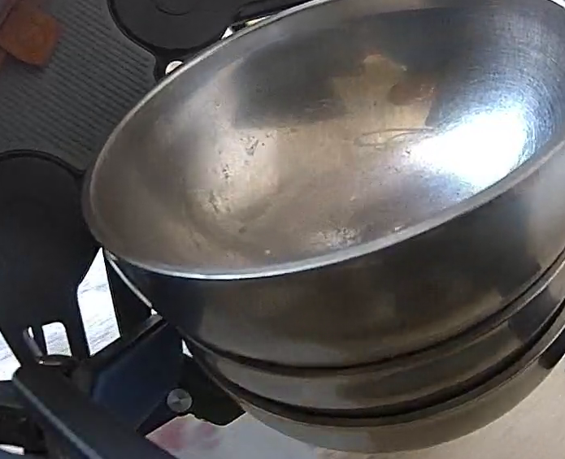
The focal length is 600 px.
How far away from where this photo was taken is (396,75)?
0.478ft

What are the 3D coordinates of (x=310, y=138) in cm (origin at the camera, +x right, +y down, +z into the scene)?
(0.7, -2.3, 15.1)

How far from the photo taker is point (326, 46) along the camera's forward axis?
14.8 cm

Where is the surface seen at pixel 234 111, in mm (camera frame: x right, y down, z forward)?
(-12, -29, 147)

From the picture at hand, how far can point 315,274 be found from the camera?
7.5cm

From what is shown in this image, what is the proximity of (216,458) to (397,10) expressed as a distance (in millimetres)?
213

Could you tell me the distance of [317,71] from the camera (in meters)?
0.150

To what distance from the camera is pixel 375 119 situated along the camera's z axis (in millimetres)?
149

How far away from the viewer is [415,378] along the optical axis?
3.53 inches

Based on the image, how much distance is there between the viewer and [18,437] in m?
0.084

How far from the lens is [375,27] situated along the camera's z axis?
5.67 inches

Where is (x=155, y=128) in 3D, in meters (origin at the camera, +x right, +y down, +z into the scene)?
(-0.031, -0.023, 0.141)

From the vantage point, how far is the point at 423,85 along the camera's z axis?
0.470 feet
